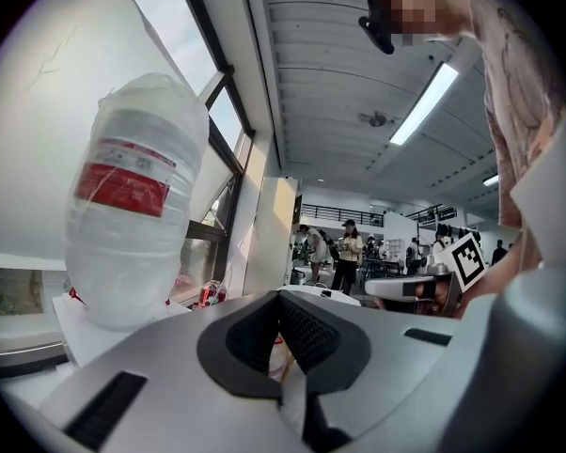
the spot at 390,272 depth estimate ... 3.212 meters.
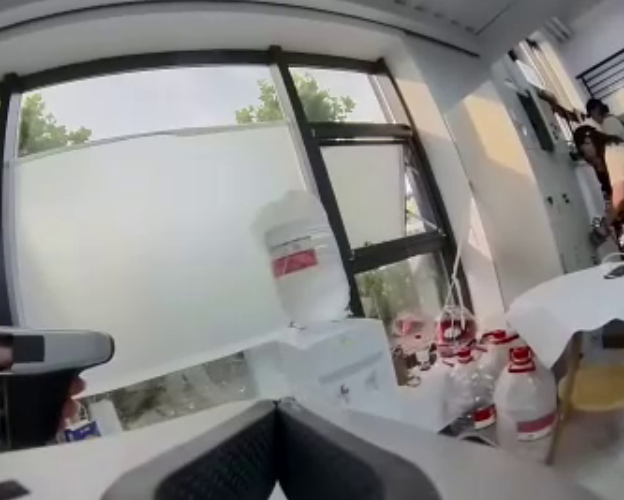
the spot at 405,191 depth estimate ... 2.144 meters.
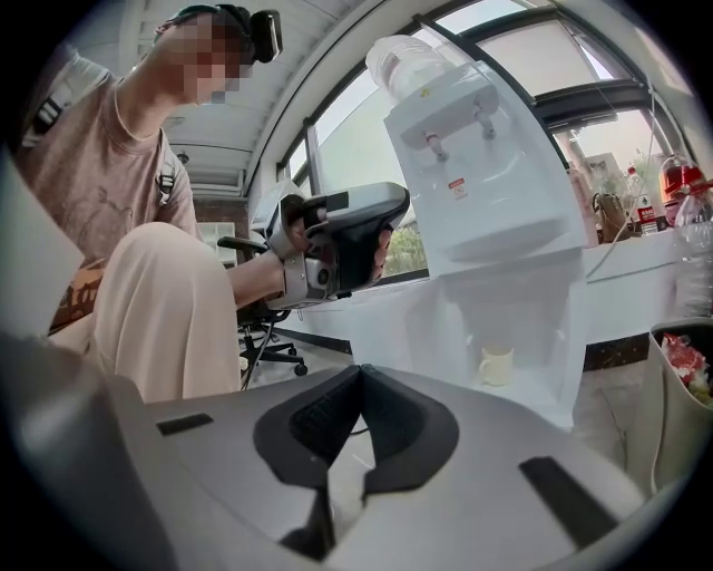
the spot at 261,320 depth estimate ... 0.946 meters.
